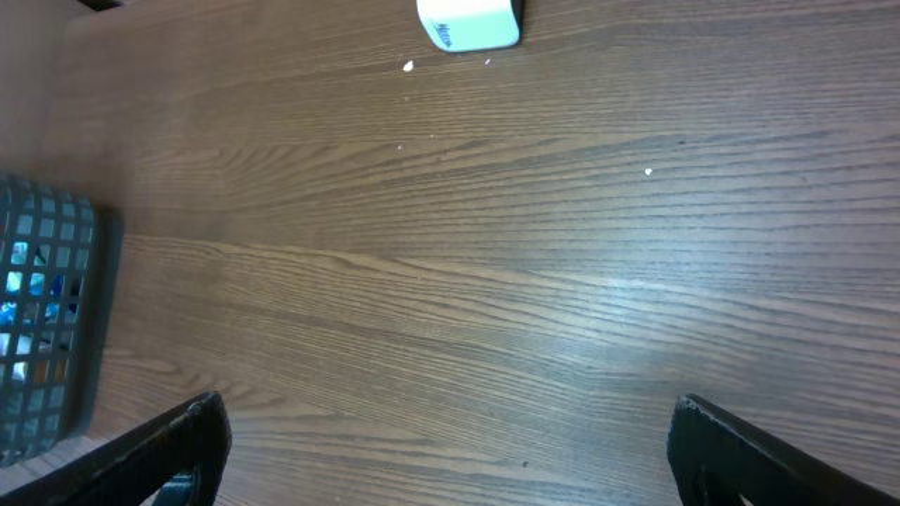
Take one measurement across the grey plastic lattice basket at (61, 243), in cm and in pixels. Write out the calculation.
Physical size ≈ 32.9 cm
Edges: (60, 191), (60, 439)
Size in the image = 439 - 191 = 248 px
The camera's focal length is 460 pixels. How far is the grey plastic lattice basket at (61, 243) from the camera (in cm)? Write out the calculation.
Distance = focal length × physical size / size in the image = 460 × 32.9 / 248 = 61.0 cm
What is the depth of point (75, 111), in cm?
77.8
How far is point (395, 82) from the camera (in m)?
0.491
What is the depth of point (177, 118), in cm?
64.9
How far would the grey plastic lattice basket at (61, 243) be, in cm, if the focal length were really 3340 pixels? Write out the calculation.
Distance = focal length × physical size / size in the image = 3340 × 32.9 / 248 = 443.1 cm
